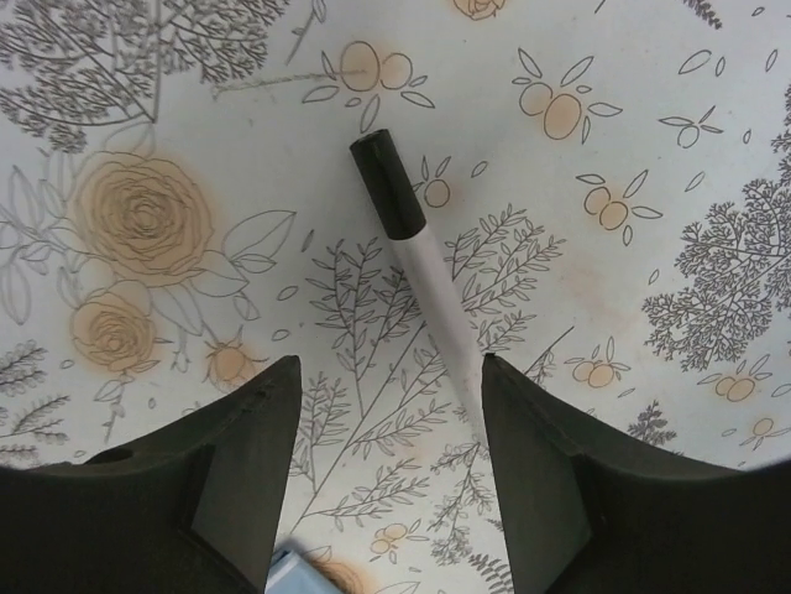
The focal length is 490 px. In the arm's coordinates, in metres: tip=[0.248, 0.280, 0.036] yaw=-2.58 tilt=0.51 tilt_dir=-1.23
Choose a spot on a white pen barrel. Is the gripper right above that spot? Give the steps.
White pen barrel: pixel (418, 253)
Where the gripper would land: (385, 338)
Error right in the picture ≈ 0.010 m
Error up in the picture ≈ 0.031 m
Picture right, in the arm's axes = (cos(yaw), sin(yaw)) = (cos(-2.58), sin(-2.58)) = (-0.846, -0.533)
Picture up, in the arm's axes = (-sin(yaw), cos(yaw)) = (0.533, -0.846)
Move = error right * picture right + error up * picture up = 0.010 * (-0.846, -0.533) + 0.031 * (0.533, -0.846) = (0.008, -0.032) m
Target = tip + move = (0.248, 0.280) + (0.008, -0.032) = (0.256, 0.248) m
Length of the move = sqrt(0.008^2 + (-0.032)^2) = 0.033 m
Lined up (within 0.02 m)? 0.033 >= 0.02, so no
